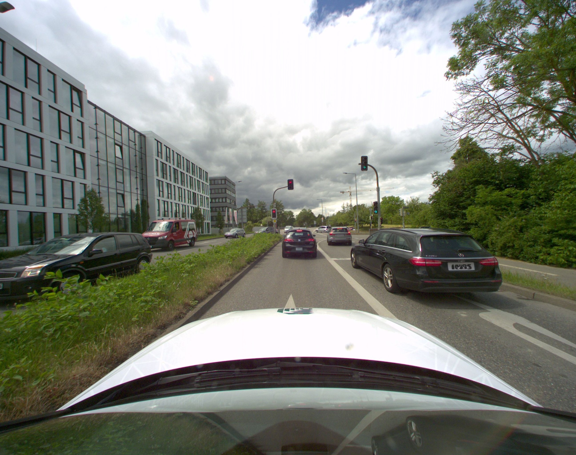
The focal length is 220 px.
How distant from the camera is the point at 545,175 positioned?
37.6 ft

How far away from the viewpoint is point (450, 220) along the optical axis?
1441 cm

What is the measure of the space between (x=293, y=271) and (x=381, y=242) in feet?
10.0

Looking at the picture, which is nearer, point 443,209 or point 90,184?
point 443,209

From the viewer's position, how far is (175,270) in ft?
18.3

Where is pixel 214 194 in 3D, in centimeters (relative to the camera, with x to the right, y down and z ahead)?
(-2871, -1145, 7950)

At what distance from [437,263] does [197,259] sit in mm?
6344

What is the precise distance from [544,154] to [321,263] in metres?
15.4

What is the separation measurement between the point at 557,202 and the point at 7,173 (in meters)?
37.8

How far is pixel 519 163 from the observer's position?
12.7 m

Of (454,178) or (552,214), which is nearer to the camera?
(552,214)

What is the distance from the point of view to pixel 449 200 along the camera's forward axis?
15122 mm

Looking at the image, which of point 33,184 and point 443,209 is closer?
point 443,209

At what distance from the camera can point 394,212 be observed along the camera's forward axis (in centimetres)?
6694

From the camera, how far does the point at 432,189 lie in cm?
1809

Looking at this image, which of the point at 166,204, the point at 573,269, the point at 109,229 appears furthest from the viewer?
the point at 166,204

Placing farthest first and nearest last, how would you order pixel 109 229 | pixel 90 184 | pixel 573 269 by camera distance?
pixel 109 229 > pixel 90 184 > pixel 573 269

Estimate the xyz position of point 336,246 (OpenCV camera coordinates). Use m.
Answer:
(3.24, 1.50, 15.78)

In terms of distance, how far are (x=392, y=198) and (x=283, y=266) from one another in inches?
2676

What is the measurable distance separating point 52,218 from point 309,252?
26.6 m

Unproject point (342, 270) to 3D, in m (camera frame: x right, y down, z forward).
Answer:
(1.74, 1.50, 7.37)

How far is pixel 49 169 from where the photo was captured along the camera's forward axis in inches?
827

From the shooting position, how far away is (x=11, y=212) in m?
18.0
